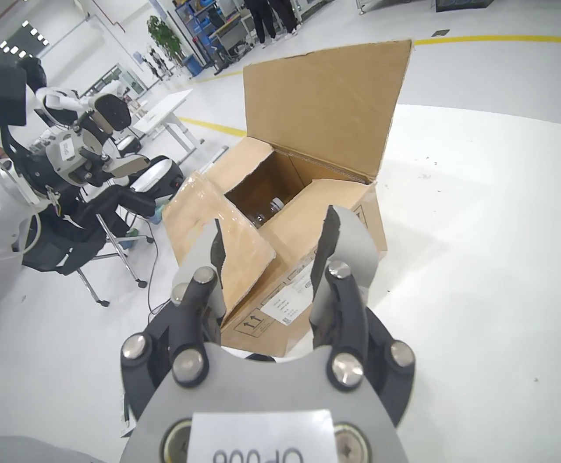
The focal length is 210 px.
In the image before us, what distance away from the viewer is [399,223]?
0.34 metres

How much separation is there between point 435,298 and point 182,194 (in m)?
0.44

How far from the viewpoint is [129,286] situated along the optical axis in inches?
68.87

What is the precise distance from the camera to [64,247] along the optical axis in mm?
1322

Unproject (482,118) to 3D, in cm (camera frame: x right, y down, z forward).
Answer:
(39.5, -20.0, 35.8)

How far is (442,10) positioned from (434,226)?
2.87m

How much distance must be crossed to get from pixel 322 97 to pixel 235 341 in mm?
296

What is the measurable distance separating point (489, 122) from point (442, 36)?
2.08m

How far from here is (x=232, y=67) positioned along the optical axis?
447.1 centimetres

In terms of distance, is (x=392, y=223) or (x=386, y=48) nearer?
(x=386, y=48)

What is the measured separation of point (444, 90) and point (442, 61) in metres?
0.39

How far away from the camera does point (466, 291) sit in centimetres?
24.8

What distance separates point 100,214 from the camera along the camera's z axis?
150.7 centimetres

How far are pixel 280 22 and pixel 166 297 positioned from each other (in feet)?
16.35

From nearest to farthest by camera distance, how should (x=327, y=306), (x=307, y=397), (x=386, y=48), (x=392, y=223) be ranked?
1. (x=307, y=397)
2. (x=327, y=306)
3. (x=386, y=48)
4. (x=392, y=223)

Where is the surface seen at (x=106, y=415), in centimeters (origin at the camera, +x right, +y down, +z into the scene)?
(-99.0, 113.8, 114.0)

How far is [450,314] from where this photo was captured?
244mm

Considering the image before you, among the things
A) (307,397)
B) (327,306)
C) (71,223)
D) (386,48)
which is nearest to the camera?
(307,397)

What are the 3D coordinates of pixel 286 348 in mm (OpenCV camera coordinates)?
(19, 180, 302)

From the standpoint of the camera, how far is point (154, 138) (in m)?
4.06

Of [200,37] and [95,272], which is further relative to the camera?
[200,37]

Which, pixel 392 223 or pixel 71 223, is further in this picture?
pixel 71 223

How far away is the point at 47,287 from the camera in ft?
8.44
